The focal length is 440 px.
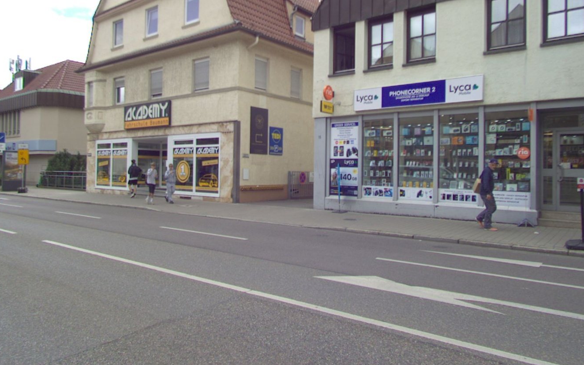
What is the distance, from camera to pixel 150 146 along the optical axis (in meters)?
25.0

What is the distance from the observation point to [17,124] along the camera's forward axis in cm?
4007

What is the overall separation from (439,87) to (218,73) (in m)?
9.64

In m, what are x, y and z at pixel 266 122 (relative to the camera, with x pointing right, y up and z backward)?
(-1.16, 2.61, -19.45)

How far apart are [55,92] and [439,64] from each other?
34.6 m

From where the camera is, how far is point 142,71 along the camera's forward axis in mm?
22093

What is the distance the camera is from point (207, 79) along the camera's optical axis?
19.4m

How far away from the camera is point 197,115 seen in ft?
64.2

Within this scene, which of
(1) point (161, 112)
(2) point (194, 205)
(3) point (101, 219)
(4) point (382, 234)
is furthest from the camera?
(1) point (161, 112)

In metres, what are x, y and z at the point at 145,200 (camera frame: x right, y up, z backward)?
(-6.12, -0.71, -18.04)

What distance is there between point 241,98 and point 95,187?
12122mm

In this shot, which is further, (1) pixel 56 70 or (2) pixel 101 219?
(1) pixel 56 70

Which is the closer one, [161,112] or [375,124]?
[375,124]

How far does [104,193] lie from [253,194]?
10490 millimetres

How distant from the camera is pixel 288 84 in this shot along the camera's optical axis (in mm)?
20780

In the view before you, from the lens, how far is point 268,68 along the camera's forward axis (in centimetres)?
1963

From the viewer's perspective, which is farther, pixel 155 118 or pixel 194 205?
pixel 155 118

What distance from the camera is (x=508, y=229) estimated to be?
11.2 m

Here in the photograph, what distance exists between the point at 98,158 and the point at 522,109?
70.7 ft

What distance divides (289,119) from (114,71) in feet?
34.7

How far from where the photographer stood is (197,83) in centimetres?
1973

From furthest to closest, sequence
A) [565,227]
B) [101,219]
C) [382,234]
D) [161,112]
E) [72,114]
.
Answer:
1. [72,114]
2. [161,112]
3. [101,219]
4. [565,227]
5. [382,234]

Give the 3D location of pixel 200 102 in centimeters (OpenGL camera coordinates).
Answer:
(-413, 351, -1943)
